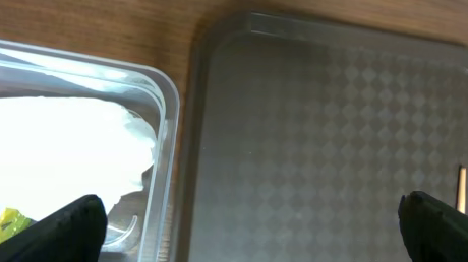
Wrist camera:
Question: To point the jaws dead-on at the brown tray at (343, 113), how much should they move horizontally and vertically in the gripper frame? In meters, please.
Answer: Right 0.078 m; down 0.070 m.

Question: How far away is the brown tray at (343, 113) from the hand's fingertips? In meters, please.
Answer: Approx. 0.209 m.

